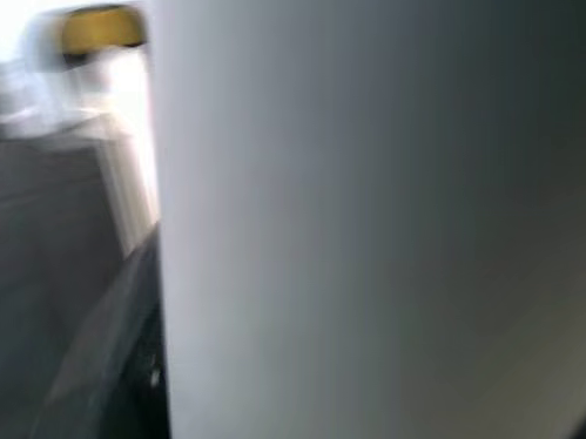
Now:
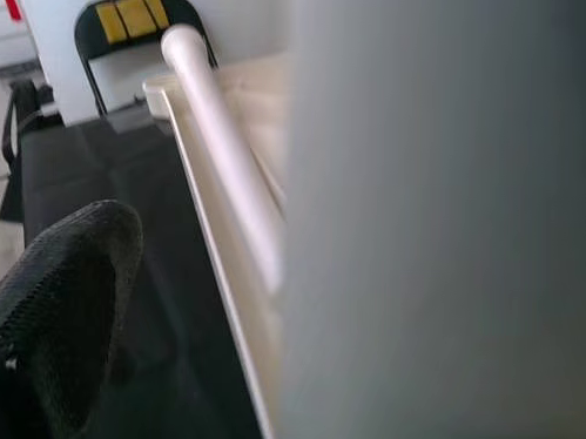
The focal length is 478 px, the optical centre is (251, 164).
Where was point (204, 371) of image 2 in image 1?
hidden
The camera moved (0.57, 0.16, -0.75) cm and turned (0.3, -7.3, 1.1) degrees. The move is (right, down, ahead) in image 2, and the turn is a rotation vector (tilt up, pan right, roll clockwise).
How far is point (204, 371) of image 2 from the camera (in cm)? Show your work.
Match in image 1: hidden, so can't triangulate
Depth by eye ≈ 24.5 cm
